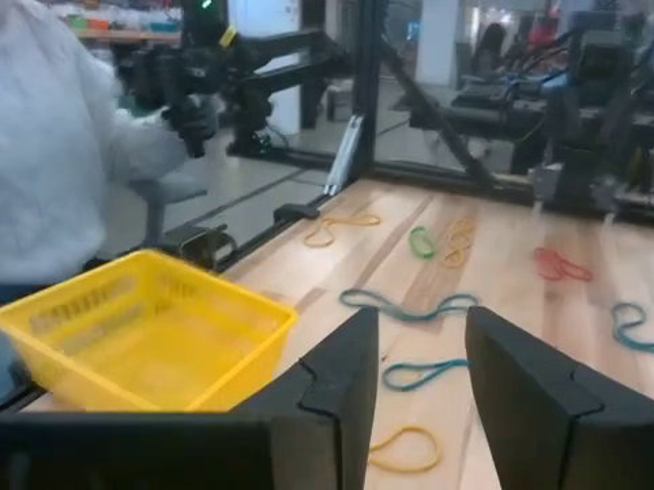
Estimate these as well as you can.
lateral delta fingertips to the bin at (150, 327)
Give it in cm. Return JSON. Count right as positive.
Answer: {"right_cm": -18.7}
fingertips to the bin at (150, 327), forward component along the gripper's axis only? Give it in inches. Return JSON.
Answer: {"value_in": 7.8}
